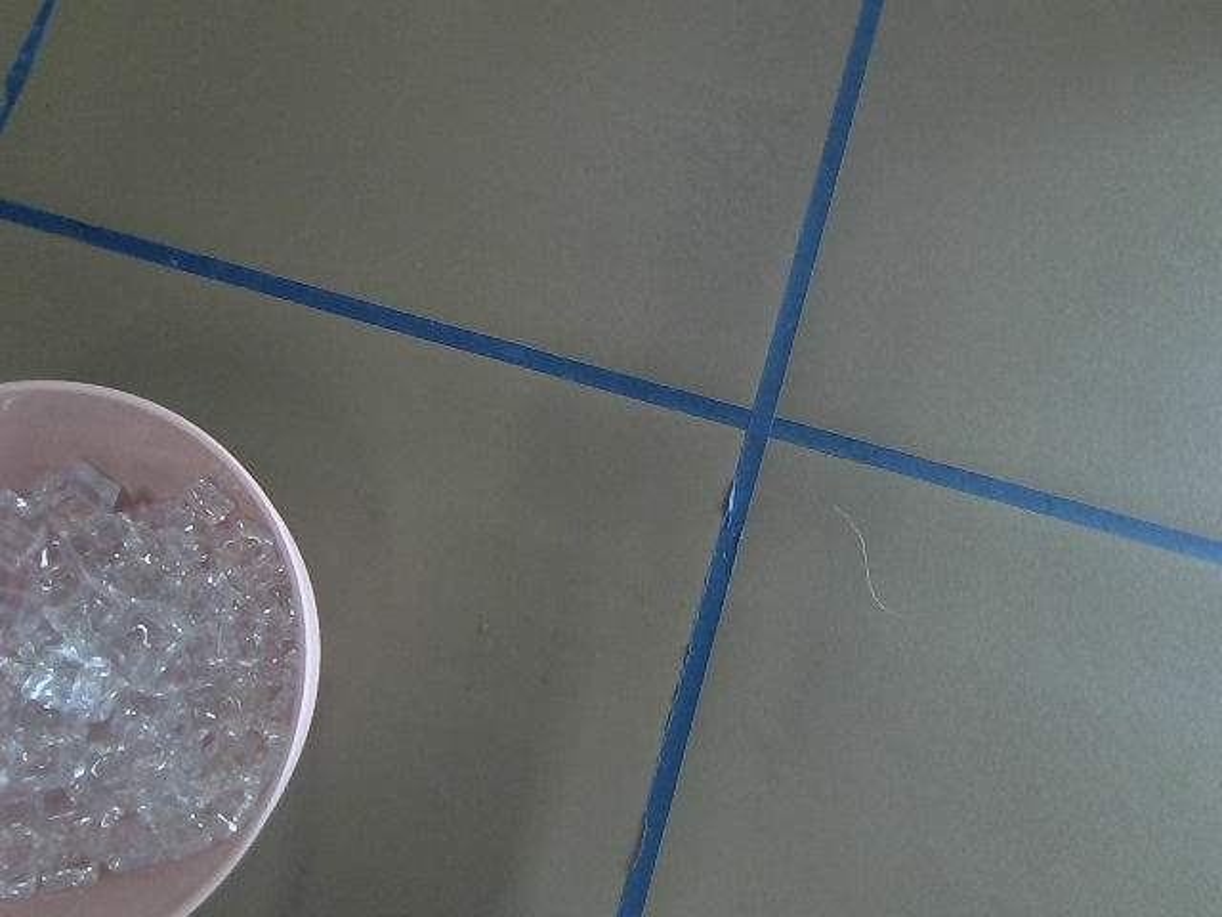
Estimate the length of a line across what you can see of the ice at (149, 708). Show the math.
True span ≈ 14.0 cm
Edges: (149, 503), (149, 864)
Apparent span = 864 - 503 = 361 px
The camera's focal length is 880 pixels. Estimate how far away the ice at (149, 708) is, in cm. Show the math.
Distance = focal length × true span / apparent span = 880 × 14.0 / 361 = 34.1 cm
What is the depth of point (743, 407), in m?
0.412
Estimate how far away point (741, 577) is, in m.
0.397
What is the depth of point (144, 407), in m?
0.310
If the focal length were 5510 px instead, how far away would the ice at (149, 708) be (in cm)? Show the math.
Distance = focal length × true span / apparent span = 5510 × 14.0 / 361 = 213.7 cm
